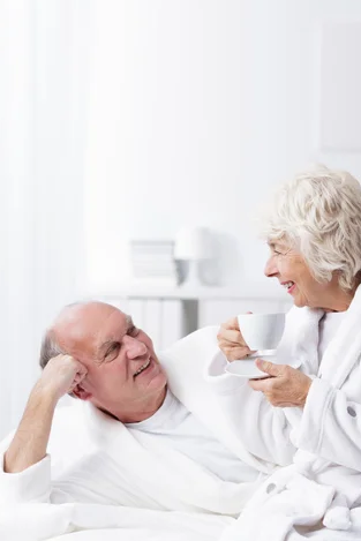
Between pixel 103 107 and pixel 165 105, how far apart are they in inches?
11.8

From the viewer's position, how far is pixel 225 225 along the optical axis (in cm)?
427

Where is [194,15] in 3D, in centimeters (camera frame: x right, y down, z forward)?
(6, -120, 424)

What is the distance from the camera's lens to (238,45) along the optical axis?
13.8ft

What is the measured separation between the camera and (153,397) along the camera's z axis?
228cm

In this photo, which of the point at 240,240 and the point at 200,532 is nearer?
the point at 200,532

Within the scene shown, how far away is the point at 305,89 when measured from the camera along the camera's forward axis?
420 cm

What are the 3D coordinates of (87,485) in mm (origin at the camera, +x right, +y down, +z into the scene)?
(-231, 530, 2257)

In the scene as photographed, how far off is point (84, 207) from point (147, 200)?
30 cm

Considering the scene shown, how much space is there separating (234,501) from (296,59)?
2.57 meters

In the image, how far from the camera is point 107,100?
4.30 metres

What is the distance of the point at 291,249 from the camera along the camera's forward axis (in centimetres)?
211

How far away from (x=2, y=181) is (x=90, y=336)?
1.68 meters

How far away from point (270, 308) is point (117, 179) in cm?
102

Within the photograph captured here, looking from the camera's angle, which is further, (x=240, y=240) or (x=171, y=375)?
(x=240, y=240)

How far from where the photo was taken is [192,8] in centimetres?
424

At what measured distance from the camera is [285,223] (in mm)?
2089

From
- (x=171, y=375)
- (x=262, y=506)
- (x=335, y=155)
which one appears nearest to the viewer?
(x=262, y=506)

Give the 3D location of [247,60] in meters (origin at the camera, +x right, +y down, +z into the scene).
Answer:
(0.31, -0.99, 4.22)

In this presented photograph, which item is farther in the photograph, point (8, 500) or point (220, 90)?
point (220, 90)

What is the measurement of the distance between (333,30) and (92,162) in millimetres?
1286

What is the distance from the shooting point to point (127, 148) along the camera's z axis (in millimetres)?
4296

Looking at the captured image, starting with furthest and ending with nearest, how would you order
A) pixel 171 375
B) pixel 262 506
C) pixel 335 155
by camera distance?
pixel 335 155
pixel 171 375
pixel 262 506
